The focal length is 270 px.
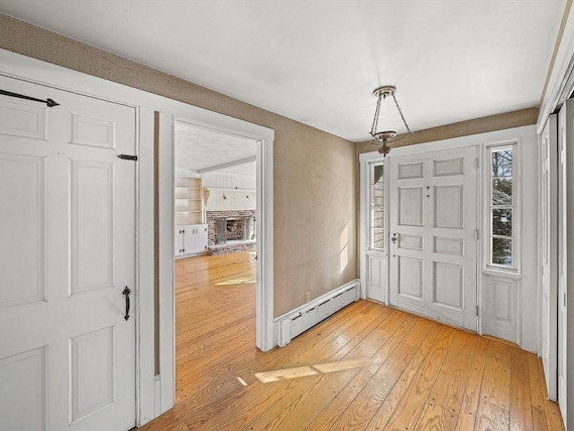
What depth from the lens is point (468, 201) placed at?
3.03 m

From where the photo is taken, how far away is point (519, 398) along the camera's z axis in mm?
2024

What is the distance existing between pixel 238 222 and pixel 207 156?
395 centimetres

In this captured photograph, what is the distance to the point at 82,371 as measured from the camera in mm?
1619

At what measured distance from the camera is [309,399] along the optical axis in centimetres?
205

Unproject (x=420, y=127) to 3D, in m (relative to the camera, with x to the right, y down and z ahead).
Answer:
(1.59, -1.05, 3.28)

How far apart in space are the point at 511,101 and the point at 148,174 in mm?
3110

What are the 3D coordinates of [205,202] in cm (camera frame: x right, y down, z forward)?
(-245, -39, 820)

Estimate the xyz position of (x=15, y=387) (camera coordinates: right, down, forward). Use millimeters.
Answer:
(-1403, 886, 1417)

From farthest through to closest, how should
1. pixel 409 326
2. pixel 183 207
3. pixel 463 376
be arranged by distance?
1. pixel 183 207
2. pixel 409 326
3. pixel 463 376

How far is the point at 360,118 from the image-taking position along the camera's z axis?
2.97 metres

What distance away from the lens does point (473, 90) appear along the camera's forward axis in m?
2.24

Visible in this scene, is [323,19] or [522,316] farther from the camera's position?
[522,316]

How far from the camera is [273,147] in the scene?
2.78 meters

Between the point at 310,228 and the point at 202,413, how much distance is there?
6.61ft

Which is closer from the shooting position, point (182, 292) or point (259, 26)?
point (259, 26)

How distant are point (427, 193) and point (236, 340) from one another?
2.81m

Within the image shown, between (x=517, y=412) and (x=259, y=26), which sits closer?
(x=259, y=26)

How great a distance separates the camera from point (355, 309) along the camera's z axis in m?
3.72

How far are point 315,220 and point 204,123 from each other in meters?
1.73

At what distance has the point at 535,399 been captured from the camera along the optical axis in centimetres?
201

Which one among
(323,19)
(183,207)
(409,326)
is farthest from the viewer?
(183,207)

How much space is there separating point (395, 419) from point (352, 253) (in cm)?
239
